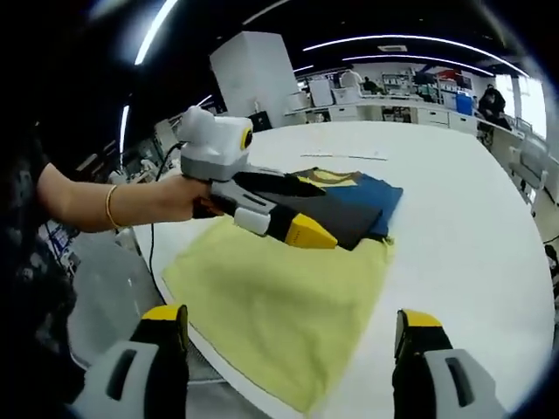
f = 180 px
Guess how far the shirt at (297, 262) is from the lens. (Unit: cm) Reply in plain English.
It's about 25.5 cm away.
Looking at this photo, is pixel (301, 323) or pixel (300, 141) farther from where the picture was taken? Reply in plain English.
Pixel (300, 141), by depth.
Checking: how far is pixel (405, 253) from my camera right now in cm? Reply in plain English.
21.1 cm, roughly.
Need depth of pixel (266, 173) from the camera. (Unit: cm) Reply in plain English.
The depth is 23.6 cm.
